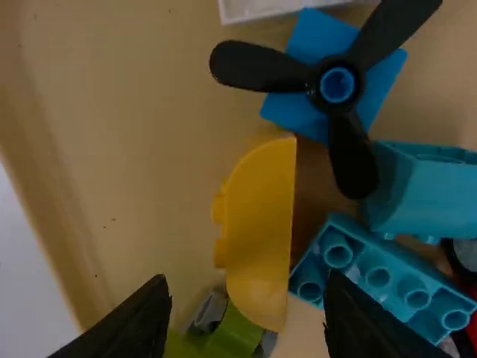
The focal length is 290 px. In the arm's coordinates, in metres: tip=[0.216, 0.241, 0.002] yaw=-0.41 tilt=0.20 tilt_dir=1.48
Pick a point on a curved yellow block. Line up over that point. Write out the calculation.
Curved yellow block: at (260, 232)
Where the gripper would land: (246, 287)
Error right in the image ~ 0.005 m
Error up in the image ~ 0.021 m
Image right, in the arm's axes = (cos(yaw), sin(yaw)) = (cos(-0.41), sin(-0.41)) = (0.917, -0.399)
Image up, in the arm's axes = (-sin(yaw), cos(yaw)) = (0.399, 0.917)
Move = error right * image right + error up * image up = 0.005 * (0.917, -0.399) + 0.021 * (0.399, 0.917) = (0.013, 0.017) m
Target = tip + move = (0.216, 0.241) + (0.013, 0.017) = (0.229, 0.258) m
Distance to move = sqrt(0.013**2 + 0.017**2) = 0.021 m
Lined up already (within 0.02 m)? 0.021 >= 0.02, so no
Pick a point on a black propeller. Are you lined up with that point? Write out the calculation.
Black propeller: at (344, 82)
Where the gripper would land: (246, 287)
Error right in the image ~ 0.027 m
Error up in the image ~ 0.063 m
Image right, in the arm's axes = (cos(yaw), sin(yaw)) = (cos(-0.41), sin(-0.41)) = (0.917, -0.399)
Image up, in the arm's axes = (-sin(yaw), cos(yaw)) = (0.399, 0.917)
Move = error right * image right + error up * image up = 0.027 * (0.917, -0.399) + 0.063 * (0.399, 0.917) = (0.050, 0.047) m
Target = tip + move = (0.216, 0.241) + (0.050, 0.047) = (0.266, 0.288) m
Distance to move = sqrt(0.050**2 + 0.047**2) = 0.069 m
Lined up (within 0.02 m)? 0.069 >= 0.02, so no
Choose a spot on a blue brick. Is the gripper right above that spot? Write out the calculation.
Blue brick: at (380, 277)
Where the gripper would land: (246, 287)
Error right in the image ~ 0.047 m
Error up in the image ~ -0.001 m
Image right, in the arm's axes = (cos(yaw), sin(yaw)) = (cos(-0.41), sin(-0.41)) = (0.917, -0.399)
Image up, in the arm's axes = (-sin(yaw), cos(yaw)) = (0.399, 0.917)
Move = error right * image right + error up * image up = 0.047 * (0.917, -0.399) + (-0.001) * (0.399, 0.917) = (0.043, -0.020) m
Target = tip + move = (0.216, 0.241) + (0.043, -0.020) = (0.259, 0.221) m
Distance to move = sqrt(0.043**2 + (-0.020)**2) = 0.047 m
Lined up (within 0.02 m)? 0.047 >= 0.02, so no
